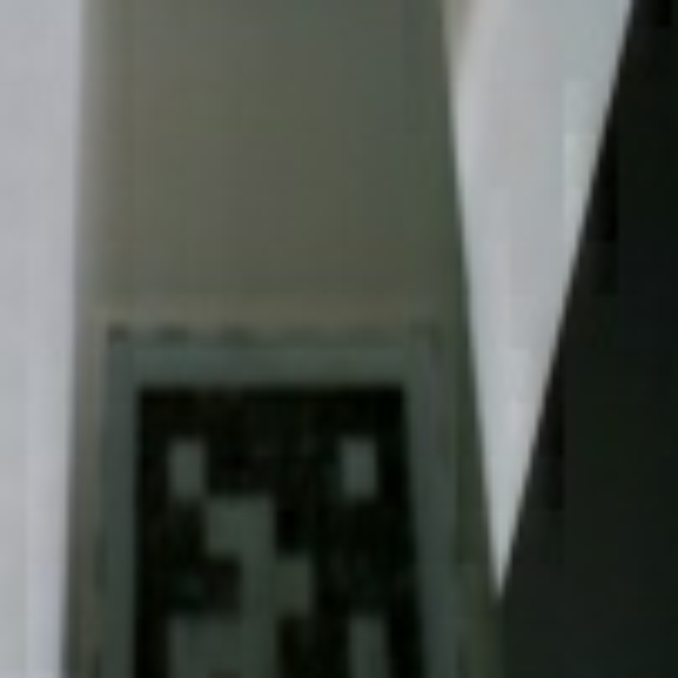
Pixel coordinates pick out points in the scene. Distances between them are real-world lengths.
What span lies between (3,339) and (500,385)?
0.276ft

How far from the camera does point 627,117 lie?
0.192 metres

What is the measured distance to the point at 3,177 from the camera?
0.562 ft

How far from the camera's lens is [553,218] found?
6.41 inches

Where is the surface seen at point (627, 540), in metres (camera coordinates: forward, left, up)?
(0.223, -0.057, -0.022)

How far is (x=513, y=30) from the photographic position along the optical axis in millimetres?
151

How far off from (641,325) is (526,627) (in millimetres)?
43

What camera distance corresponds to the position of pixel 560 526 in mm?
218

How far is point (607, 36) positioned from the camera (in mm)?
154

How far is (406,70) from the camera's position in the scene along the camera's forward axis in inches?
3.21

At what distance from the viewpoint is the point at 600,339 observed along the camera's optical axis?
20.6cm

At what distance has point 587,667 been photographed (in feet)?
0.761

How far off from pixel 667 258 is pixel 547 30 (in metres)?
0.061

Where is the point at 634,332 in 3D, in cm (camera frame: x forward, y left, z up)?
(20.7, -5.4, 0.1)

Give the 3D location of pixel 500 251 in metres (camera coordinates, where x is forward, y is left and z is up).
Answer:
(0.163, -0.024, 0.007)
